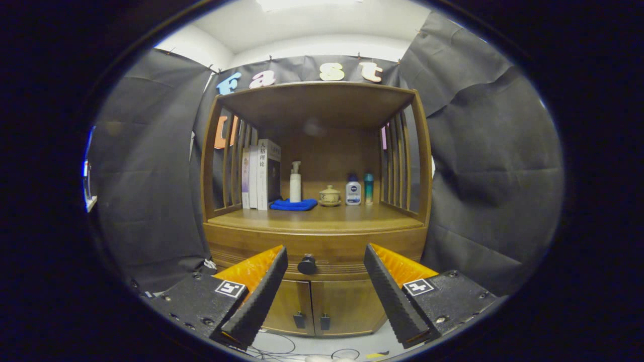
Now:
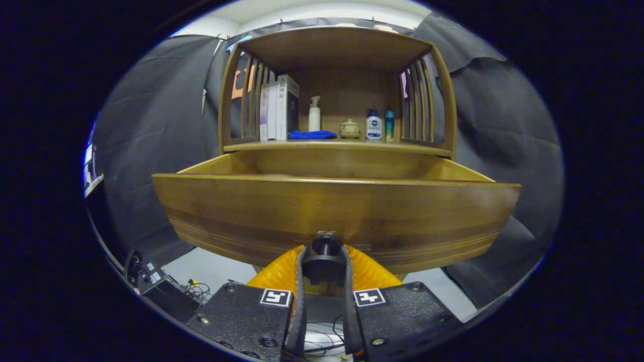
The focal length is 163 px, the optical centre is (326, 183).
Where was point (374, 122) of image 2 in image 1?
[353, 188]
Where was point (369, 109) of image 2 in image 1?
[349, 173]
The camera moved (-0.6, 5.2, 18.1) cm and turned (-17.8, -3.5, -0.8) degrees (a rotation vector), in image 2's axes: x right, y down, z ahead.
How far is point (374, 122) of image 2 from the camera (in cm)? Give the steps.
Same point in image 1: (353, 188)
Lens distortion: too large to triangulate
Depth by eye ≈ 57.5 cm
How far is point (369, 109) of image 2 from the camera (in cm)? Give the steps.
Same point in image 1: (349, 173)
Lens distortion: too large to triangulate
Depth by eye ≈ 58.5 cm
